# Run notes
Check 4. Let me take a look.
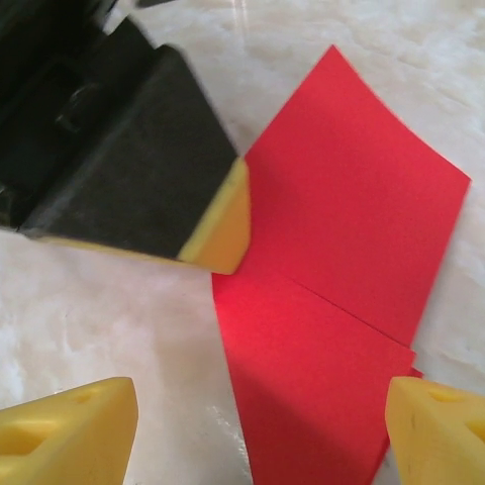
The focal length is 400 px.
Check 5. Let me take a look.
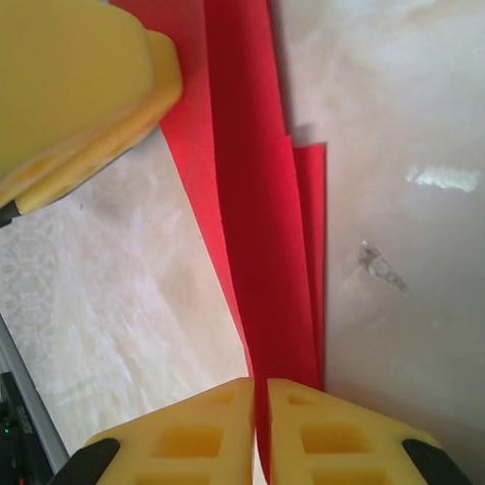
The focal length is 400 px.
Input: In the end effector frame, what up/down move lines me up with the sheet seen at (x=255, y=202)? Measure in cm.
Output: Offset is 4.2 cm up.
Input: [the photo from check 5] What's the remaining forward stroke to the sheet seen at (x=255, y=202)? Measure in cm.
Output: 1.7 cm ahead.
